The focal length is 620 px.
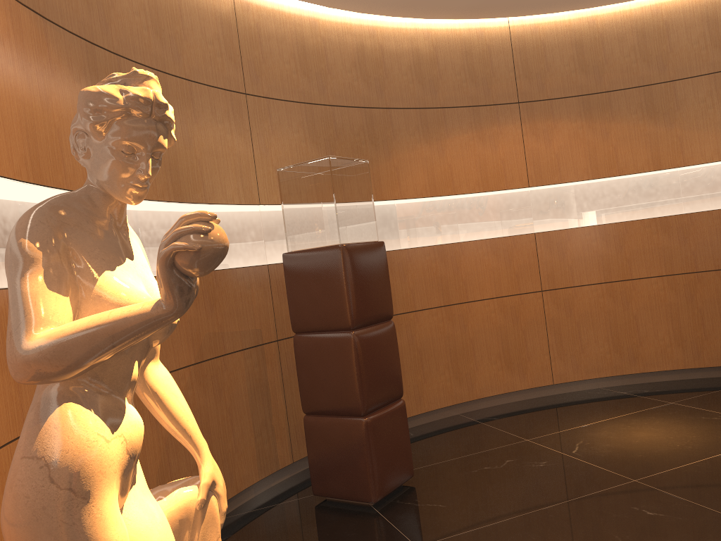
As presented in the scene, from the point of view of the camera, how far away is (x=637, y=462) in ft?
12.1

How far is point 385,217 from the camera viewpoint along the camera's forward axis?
500cm

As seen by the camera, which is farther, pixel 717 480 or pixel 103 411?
pixel 717 480

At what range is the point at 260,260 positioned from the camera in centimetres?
414

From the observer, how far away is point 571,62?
216 inches

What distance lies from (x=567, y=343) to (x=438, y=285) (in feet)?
4.34

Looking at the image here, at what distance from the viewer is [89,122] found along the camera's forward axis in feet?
4.01

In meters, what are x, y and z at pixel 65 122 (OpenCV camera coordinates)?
(-1.30, -0.65, 2.74)

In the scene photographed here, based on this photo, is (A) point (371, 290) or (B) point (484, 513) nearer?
(B) point (484, 513)

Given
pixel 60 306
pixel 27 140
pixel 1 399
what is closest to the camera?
pixel 60 306

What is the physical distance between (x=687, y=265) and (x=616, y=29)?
215cm

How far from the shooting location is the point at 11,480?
111 centimetres

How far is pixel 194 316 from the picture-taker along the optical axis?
356cm

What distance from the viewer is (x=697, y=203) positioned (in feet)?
17.7

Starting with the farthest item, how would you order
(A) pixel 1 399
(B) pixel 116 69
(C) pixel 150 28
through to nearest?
(C) pixel 150 28
(B) pixel 116 69
(A) pixel 1 399

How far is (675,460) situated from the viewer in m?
3.66

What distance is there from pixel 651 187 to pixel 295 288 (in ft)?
11.6

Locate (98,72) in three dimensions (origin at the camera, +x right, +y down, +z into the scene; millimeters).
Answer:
(-1274, -965, 3041)

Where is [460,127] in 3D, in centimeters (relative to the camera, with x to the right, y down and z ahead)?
(86, -123, 535)

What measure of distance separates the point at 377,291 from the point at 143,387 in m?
2.31

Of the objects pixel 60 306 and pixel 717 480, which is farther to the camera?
pixel 717 480

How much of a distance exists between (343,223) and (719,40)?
3.92 m

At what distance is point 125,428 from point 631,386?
17.1 ft
